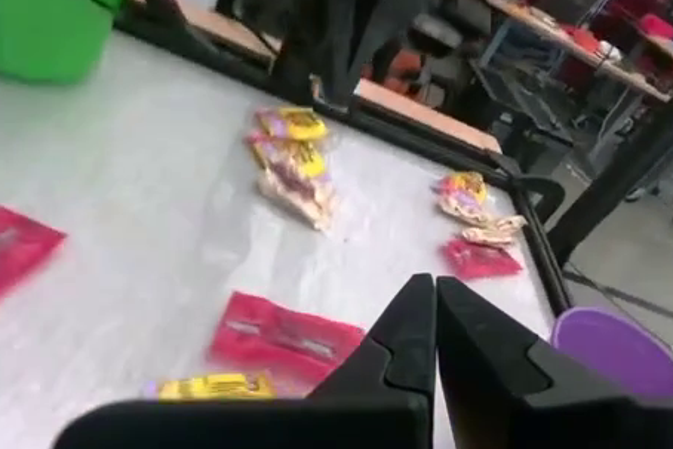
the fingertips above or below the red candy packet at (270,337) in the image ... above
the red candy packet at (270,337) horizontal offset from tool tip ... 9.8 centimetres to the left
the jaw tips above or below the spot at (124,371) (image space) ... above
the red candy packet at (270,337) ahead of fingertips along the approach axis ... 20.8 centimetres
